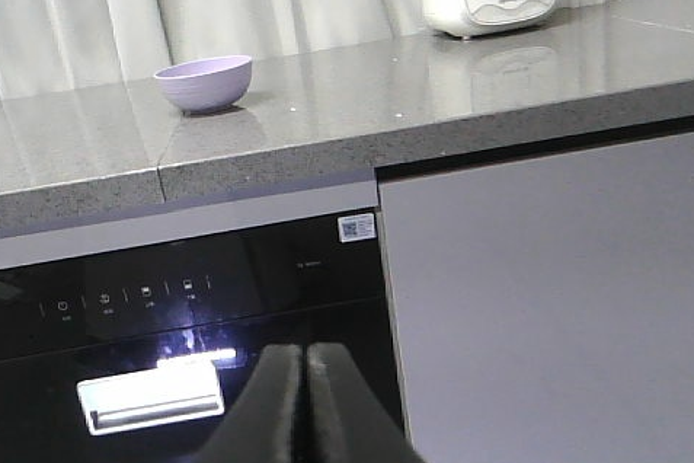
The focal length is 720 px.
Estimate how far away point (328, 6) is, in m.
1.34
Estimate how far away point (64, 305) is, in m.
0.81
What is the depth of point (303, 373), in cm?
10.3
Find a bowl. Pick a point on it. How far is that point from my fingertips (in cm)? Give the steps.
Where the fingertips would meet: at (306, 396), depth ≈ 12.0 cm
Bowl: at (201, 86), depth ≈ 91.8 cm
Forward = object depth - fingertip depth = 91.8 - 12.0 = 79.8 cm
Right of the fingertips ≈ -13.3 cm
Down from the fingertips ≈ -19.6 cm
Total distance = sqrt(forward^2 + right^2 + down^2) = sqrt(79.8^2 + (-13.3)^2 + (-19.6)^2) = 83.2 cm
